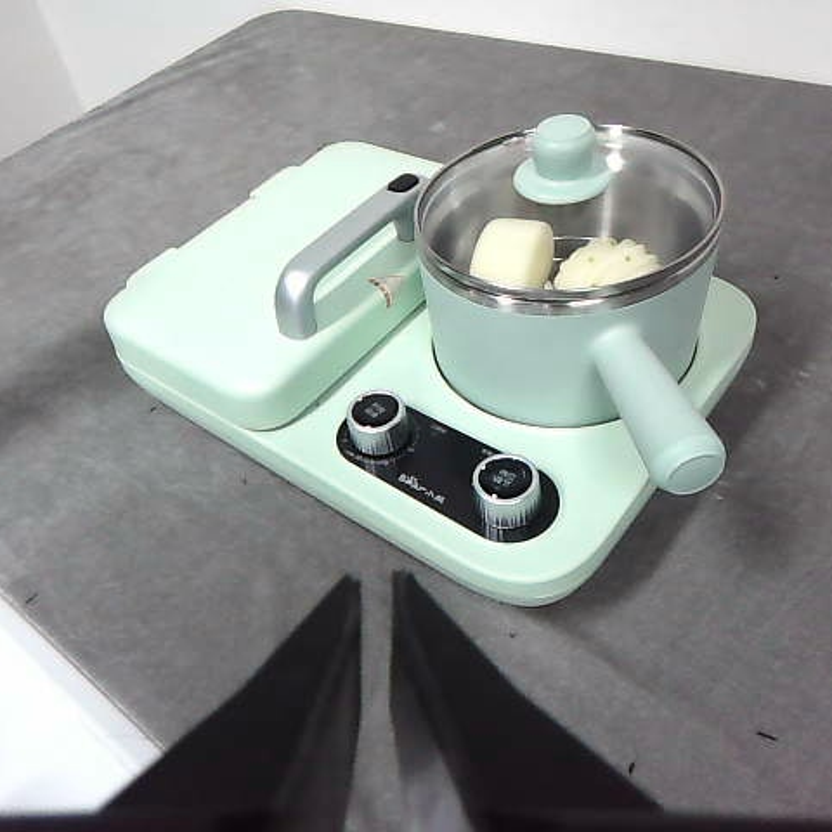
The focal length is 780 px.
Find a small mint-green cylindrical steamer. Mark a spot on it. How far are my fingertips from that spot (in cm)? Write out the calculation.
Where the fingertips would meet: pixel (378, 601), depth ≈ 12.3 cm
Small mint-green cylindrical steamer: pixel (545, 356), depth ≈ 38.6 cm
Ahead = object depth - fingertip depth = 38.6 - 12.3 = 26.3 cm
Right of the fingertips ≈ 8.4 cm
Down from the fingertips ≈ -5.8 cm
Total distance = √(ahead² + right² + down²) = √(26.3² + 8.4² + (-5.8)²) = 28.2 cm
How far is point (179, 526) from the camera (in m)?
0.489
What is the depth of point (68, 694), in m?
0.422
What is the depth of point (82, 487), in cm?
52.5
